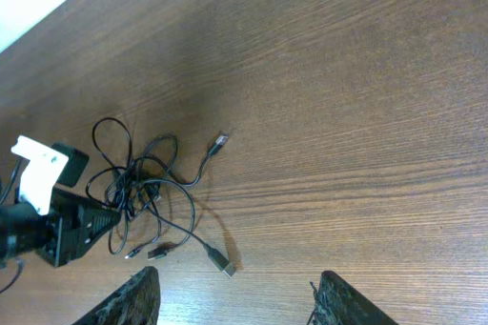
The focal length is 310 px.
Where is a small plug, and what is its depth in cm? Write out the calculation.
Position in the image: (226, 267)
Endpoints: (205, 246), (233, 273)
Size in the image = √((233 − 205)² + (273 − 246)²) = 39 px
Real size ≈ 4.9 cm
Distance = focal length × real size ÷ size in the image = 310 × 4.9 ÷ 39 = 38.9 cm
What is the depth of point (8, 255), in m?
0.309
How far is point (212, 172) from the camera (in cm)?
39.4
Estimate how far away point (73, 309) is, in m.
0.550
